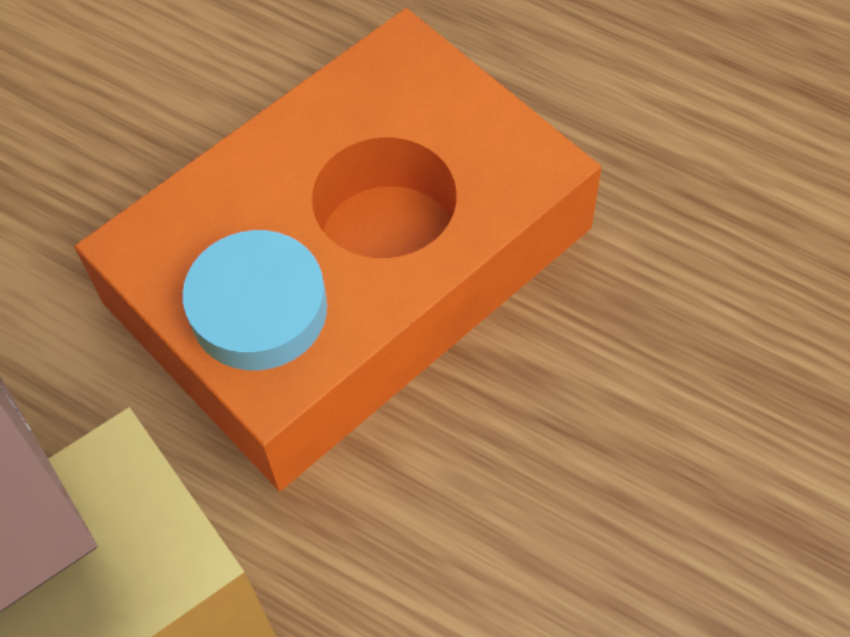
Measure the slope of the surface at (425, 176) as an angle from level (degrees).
90
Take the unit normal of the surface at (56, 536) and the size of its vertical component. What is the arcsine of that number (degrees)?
40
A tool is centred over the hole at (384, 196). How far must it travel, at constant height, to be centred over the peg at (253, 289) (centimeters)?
4.6
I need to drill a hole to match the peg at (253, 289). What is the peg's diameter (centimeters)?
3.5
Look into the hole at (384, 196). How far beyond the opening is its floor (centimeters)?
2.3
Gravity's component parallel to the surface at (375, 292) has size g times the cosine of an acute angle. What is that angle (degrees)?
90
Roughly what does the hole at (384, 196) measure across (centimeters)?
3.8
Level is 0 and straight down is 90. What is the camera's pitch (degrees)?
61
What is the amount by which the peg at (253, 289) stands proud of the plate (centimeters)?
1.0
